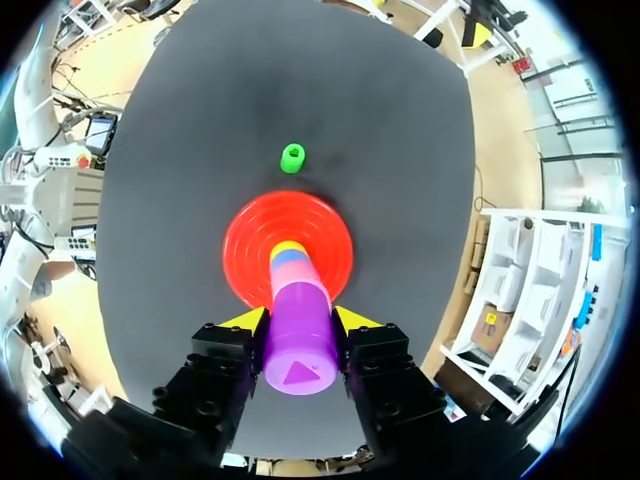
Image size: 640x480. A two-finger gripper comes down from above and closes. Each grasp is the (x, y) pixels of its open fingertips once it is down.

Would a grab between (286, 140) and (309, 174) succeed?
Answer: Yes

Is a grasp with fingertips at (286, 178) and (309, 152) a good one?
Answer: Yes

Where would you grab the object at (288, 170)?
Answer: [[274, 157], [310, 165]]

